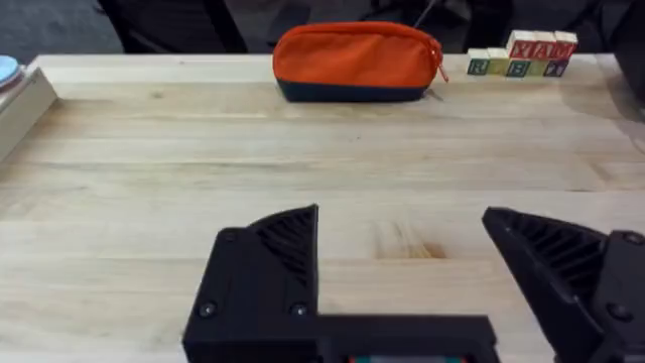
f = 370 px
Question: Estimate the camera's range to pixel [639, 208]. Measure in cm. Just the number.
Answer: 41.2

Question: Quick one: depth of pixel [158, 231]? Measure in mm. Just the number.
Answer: 394

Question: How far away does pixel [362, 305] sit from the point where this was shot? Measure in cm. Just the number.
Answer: 33.9

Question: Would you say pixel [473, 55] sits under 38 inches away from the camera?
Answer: yes

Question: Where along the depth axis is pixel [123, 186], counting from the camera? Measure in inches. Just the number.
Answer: 17.2

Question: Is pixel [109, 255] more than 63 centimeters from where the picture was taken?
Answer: no

